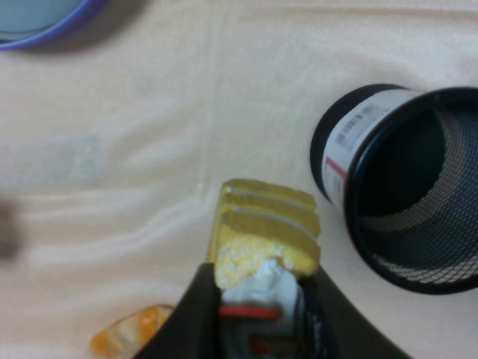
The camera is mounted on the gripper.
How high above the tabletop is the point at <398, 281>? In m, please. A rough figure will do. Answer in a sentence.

It's 0.09 m up.

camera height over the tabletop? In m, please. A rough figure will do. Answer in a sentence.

The camera is at 0.27 m.

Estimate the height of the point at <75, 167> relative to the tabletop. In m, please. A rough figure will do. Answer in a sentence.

Its height is 0.00 m.

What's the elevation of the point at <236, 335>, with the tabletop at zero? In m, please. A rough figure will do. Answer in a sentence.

It's 0.19 m up.

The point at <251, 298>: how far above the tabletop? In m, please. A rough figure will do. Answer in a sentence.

Its height is 0.19 m.

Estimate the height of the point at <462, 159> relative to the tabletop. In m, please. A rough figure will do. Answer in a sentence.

Its height is 0.03 m.

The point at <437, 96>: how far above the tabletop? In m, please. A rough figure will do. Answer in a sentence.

Its height is 0.09 m.

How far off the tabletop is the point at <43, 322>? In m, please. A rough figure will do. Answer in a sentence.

Its height is 0.00 m.

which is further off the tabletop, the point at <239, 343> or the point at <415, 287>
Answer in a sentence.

It's the point at <239, 343>.

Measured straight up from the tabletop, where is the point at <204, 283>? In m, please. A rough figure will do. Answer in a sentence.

Its height is 0.19 m.

